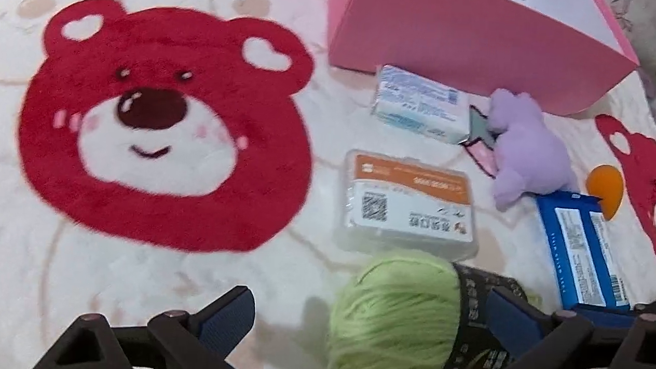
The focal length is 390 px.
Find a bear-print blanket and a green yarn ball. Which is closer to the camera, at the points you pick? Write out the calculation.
Bear-print blanket: at (154, 123), depth ~ 23.5 cm
Green yarn ball: at (393, 324), depth ~ 17.8 cm
Compare the depths: 17.8 < 23.5
Closer: green yarn ball
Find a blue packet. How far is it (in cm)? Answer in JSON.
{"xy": [572, 216], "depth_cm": 31.5}
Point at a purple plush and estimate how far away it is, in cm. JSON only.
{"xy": [532, 158], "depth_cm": 30.8}
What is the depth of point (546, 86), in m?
0.344
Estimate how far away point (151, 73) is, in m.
0.248
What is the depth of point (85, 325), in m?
0.077
